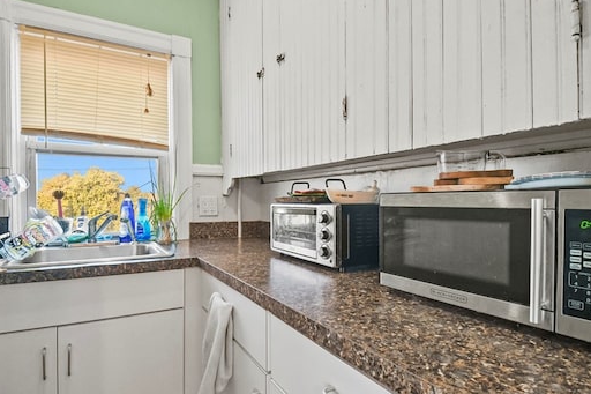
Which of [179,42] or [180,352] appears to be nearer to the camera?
[180,352]

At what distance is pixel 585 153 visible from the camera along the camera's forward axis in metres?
0.91

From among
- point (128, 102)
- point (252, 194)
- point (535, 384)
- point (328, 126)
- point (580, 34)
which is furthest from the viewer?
point (252, 194)

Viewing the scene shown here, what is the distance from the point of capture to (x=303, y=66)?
57.6 inches

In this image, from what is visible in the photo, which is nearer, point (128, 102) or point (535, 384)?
point (535, 384)

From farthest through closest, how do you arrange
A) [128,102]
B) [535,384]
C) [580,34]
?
[128,102]
[580,34]
[535,384]

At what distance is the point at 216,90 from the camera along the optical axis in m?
2.29

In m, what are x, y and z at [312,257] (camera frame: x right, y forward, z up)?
(0.06, 1.25, -0.21)

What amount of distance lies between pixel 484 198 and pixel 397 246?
10.0 inches

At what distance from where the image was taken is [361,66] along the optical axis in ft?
3.85

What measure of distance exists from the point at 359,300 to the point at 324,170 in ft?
3.10

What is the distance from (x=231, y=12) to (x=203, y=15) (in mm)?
244

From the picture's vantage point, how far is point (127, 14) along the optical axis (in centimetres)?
197

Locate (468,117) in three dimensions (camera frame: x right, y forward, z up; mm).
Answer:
(407, 877, 190)

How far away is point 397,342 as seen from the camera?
614mm

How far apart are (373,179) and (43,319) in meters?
1.38

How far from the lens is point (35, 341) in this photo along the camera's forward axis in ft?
3.87

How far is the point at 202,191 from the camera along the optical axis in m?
2.21

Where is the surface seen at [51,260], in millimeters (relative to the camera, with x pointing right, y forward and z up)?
(-1202, 1635, -312)

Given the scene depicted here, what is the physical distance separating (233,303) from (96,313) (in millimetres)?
584

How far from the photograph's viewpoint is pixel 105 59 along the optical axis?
192cm

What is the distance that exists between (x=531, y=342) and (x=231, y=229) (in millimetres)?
1836

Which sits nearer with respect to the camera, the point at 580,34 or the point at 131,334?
the point at 580,34
